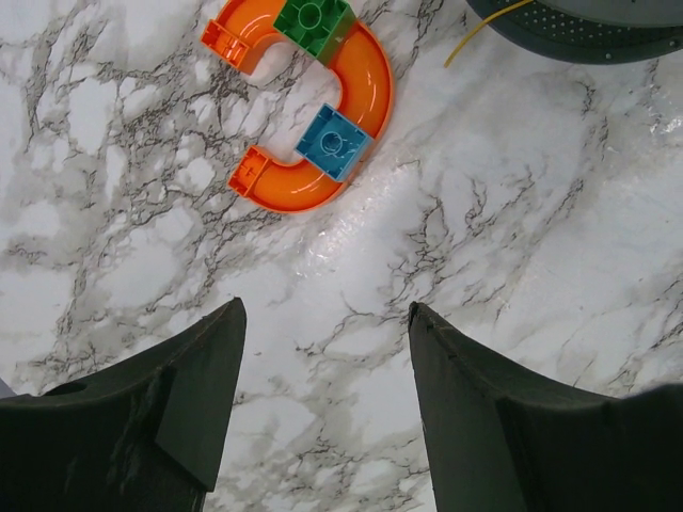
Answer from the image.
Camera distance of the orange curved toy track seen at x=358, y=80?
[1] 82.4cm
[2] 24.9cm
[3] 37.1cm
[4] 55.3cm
2
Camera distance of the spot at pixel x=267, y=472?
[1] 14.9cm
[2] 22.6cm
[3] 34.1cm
3
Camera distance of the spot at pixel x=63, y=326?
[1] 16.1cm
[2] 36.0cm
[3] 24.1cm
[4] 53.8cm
2
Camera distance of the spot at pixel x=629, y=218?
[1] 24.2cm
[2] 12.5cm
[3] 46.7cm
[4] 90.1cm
1
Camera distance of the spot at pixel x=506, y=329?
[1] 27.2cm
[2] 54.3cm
1
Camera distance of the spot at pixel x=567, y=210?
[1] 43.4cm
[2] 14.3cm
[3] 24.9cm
3
